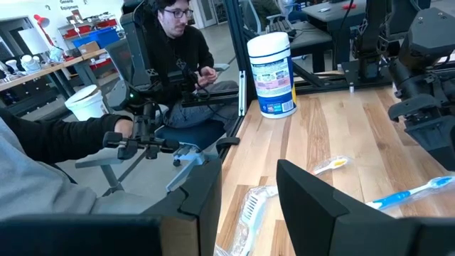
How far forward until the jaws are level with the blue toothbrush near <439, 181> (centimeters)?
20.4
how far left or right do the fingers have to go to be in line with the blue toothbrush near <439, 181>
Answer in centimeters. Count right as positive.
31.3
